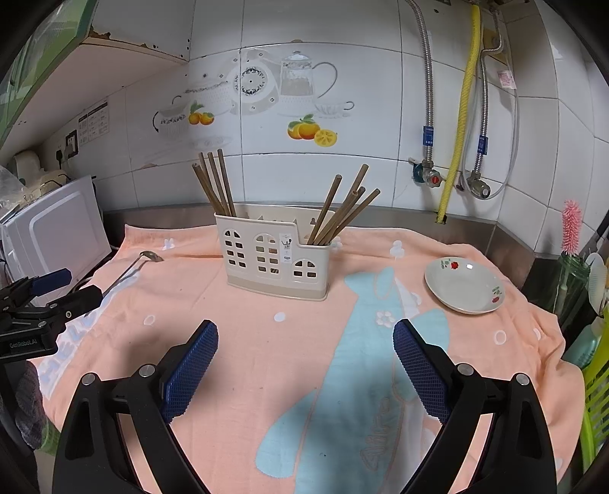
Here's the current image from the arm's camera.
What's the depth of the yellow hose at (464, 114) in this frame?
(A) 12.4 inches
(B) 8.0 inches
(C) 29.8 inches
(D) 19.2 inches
(A)
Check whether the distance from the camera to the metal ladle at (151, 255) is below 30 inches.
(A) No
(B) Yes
(B)
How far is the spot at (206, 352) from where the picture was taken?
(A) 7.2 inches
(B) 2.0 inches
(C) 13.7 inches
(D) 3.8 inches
(D)
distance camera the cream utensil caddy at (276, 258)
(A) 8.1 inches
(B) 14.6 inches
(B)
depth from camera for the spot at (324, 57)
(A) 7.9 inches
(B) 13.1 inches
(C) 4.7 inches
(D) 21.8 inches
(B)
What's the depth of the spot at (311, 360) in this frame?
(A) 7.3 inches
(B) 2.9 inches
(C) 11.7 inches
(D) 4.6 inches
(C)
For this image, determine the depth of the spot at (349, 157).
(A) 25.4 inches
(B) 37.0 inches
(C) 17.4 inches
(C)
